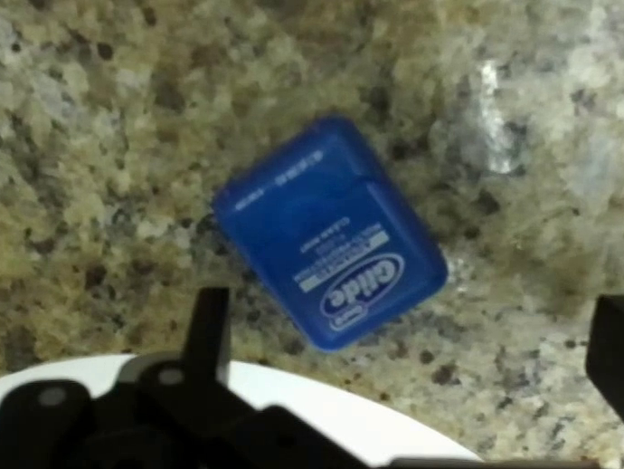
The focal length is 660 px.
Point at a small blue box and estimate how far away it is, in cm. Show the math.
Location: (319, 223)
Endpoints: (272, 154), (388, 320)
Span in the image = √((388 - 272)² + (320 - 154)²) = 203 px
Actual span ≈ 4.9 cm
Distance = focal length · actual span / span in the image = 660 · 4.9 / 203 = 15.9 cm
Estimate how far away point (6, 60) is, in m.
0.166
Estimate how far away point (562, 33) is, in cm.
15.2
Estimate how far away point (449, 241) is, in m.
0.171
